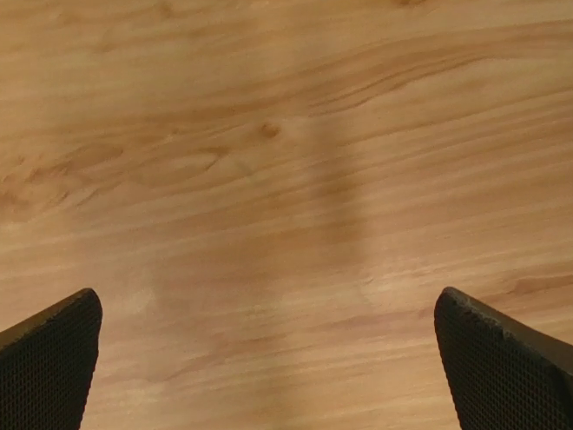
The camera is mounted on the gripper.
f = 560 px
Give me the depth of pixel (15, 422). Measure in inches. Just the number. 3.9
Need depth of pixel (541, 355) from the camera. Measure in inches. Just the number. 3.9
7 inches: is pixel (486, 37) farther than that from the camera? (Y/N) Y
